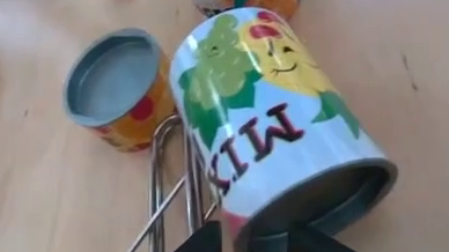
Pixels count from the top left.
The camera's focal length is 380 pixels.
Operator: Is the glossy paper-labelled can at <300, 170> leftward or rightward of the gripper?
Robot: Right
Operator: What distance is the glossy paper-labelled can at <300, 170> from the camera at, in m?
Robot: Around 0.11 m
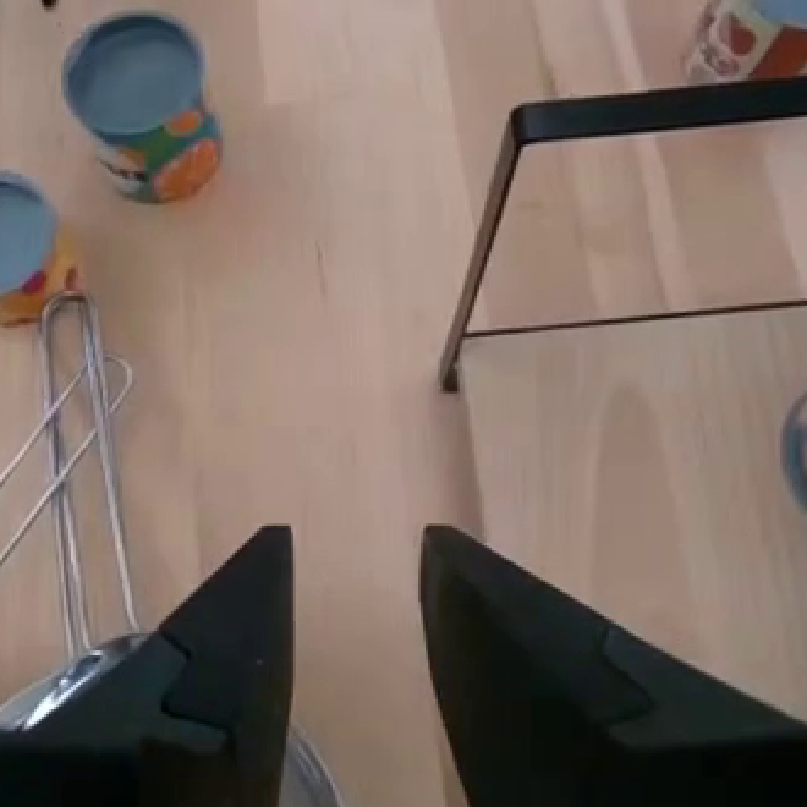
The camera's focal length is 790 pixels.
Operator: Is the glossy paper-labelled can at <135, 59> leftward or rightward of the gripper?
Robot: Left
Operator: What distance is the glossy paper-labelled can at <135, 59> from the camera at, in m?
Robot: Around 0.35 m
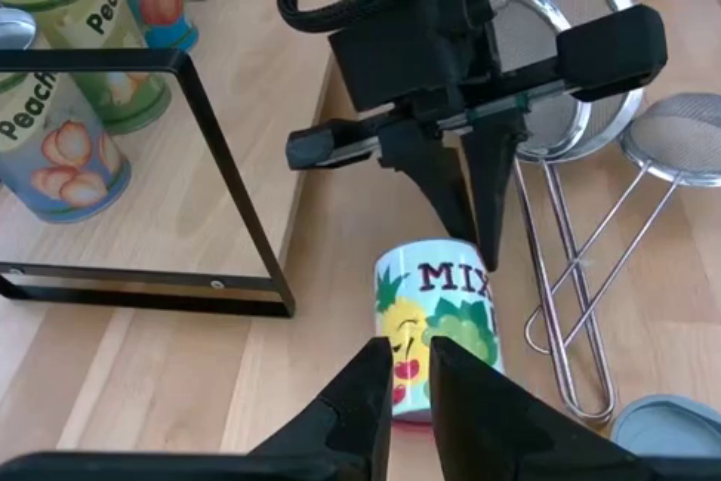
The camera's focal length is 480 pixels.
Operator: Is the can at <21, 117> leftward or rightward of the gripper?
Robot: Left
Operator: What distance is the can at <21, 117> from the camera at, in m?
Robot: Around 0.24 m
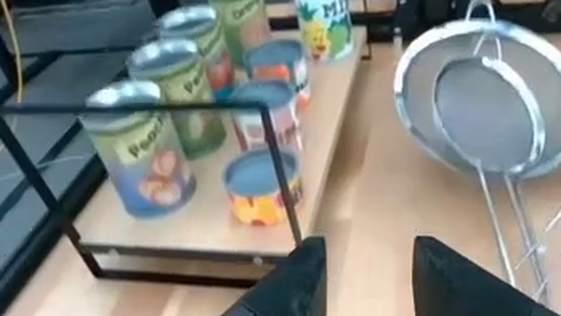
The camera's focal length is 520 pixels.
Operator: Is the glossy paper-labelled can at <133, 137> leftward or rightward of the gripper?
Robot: Left
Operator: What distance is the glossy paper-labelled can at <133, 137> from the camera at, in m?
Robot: Around 0.40 m
